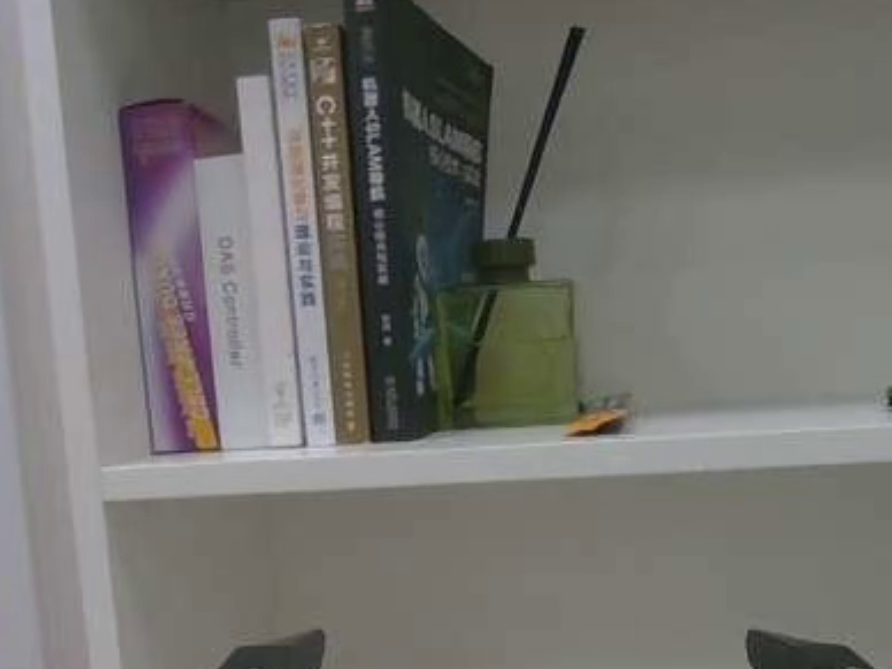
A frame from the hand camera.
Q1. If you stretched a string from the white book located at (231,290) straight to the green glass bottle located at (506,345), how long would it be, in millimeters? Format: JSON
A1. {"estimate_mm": 168}

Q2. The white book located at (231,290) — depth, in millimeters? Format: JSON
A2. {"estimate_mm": 523}

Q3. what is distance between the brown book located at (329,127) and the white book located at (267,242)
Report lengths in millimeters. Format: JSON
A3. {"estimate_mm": 73}

